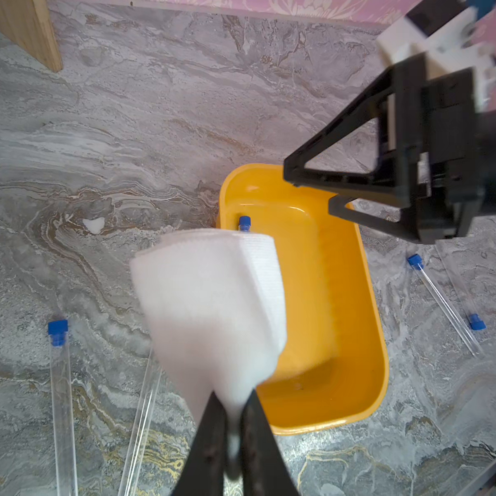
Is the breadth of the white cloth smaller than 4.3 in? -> yes
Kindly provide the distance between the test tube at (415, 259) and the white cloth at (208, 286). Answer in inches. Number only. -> 16.4
